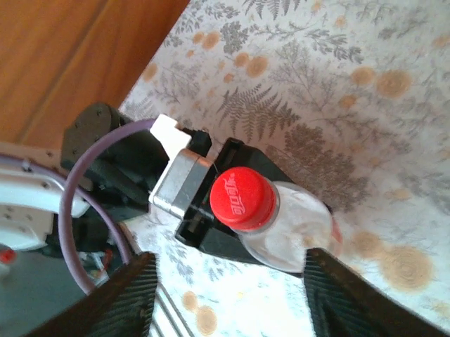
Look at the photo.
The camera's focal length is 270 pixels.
**Question:** Shift needed to aim at the red cap @ (242, 198), excluding any forward motion? Reply in plain English.
**Answer:** You point straight at the red cap @ (242, 198) after moving 0.6 cm to the right and 0.4 cm up.

**Question:** Give the along-axis distance from the fingertip plane to the red cap @ (242, 198). Reply in plain English.
**Answer:** Along the tool axis, the red cap @ (242, 198) sits beyond the tool tip by 3.6 cm.

